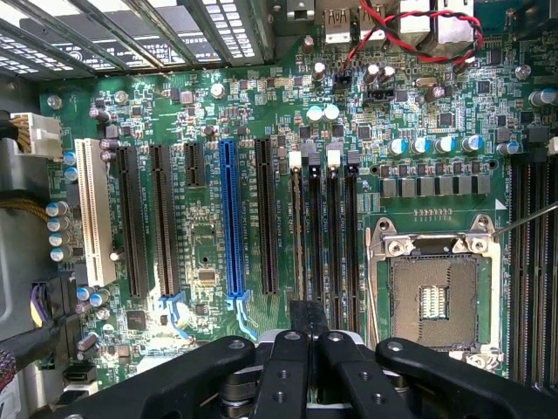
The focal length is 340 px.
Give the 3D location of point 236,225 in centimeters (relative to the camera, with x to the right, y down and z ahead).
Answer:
(-2.4, 0.7, 19.8)

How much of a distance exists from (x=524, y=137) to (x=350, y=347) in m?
0.165

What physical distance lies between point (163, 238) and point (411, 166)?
150mm

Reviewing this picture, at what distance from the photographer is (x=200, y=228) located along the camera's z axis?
206mm

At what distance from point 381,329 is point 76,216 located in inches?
7.76

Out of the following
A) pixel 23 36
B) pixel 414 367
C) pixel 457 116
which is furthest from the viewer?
pixel 457 116

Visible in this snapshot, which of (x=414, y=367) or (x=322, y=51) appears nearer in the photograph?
(x=414, y=367)

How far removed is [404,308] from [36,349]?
0.625 feet

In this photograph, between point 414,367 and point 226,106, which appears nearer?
point 414,367

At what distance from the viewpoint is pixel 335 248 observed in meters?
0.200

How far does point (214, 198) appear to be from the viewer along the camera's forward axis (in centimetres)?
20.4

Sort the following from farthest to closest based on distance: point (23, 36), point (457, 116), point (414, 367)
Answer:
1. point (457, 116)
2. point (23, 36)
3. point (414, 367)

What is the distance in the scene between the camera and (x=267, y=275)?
7.89 inches

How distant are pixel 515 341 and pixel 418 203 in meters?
0.100

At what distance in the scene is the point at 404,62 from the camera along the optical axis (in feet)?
0.622

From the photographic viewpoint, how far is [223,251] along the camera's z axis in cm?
20.7

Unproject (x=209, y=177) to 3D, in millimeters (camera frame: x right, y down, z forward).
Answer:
(-40, -21, 203)

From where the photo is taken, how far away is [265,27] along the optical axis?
6.36 inches

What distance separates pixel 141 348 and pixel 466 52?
25.2 centimetres

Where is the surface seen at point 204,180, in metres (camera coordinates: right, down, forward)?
(-0.043, -0.020, 0.203)

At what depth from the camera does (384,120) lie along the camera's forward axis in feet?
0.634

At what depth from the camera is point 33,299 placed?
182mm

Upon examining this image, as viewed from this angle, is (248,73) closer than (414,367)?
No
